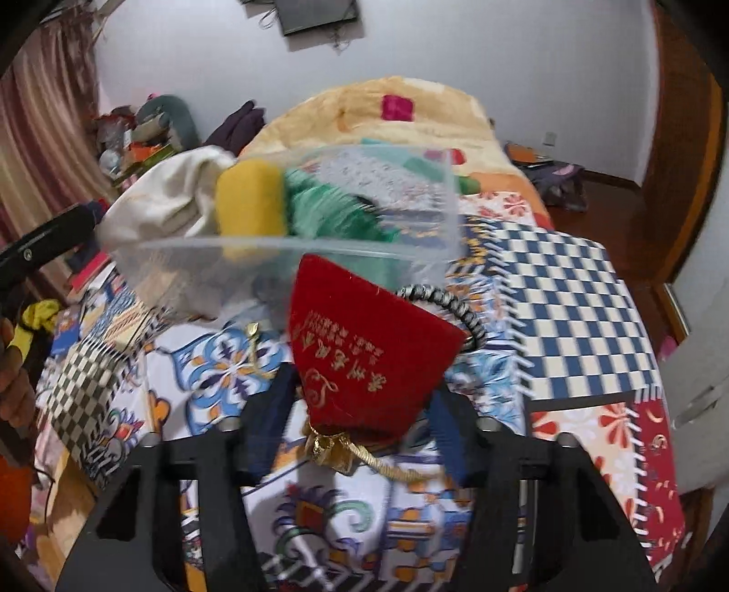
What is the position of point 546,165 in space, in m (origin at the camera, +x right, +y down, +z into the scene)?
(0.916, -0.666, 1.012)

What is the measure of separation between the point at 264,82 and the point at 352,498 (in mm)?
1803

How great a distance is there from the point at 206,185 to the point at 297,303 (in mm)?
129

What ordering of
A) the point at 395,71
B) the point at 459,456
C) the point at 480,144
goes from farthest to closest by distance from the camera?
the point at 395,71, the point at 480,144, the point at 459,456

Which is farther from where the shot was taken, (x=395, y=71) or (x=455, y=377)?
(x=395, y=71)

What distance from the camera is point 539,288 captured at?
0.184 metres

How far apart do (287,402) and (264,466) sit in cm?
3.0

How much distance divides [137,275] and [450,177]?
24.5 cm

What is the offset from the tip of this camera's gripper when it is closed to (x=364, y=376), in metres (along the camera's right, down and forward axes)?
(0.001, -0.011, -0.035)

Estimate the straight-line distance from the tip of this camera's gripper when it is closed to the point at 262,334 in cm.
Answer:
8.3

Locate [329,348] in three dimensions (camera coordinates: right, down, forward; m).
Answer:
(-0.009, 0.015, 0.093)

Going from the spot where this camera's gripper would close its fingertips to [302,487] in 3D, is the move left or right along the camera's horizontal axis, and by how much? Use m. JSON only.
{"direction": "left", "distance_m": 0.027}

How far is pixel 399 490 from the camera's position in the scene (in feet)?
0.348

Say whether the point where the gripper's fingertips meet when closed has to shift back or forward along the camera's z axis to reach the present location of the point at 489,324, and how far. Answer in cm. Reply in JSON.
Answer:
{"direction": "forward", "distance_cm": 3.9}

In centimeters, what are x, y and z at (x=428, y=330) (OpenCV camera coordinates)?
(2.1, 0.8, 8.2)

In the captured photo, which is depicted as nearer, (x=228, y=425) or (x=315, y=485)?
(x=228, y=425)

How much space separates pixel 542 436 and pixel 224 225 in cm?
21.4

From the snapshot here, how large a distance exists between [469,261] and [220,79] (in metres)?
1.838

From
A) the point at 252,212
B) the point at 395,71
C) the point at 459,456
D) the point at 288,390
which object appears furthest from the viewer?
the point at 395,71

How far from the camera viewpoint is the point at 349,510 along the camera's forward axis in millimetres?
102

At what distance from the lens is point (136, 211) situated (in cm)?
14.0

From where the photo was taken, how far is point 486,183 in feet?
1.276

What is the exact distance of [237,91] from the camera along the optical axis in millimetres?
1212

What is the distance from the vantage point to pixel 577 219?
41.64 inches

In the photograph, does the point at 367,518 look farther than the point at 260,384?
No

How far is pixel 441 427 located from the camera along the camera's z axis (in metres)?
0.085

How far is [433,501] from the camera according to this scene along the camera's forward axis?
0.100m
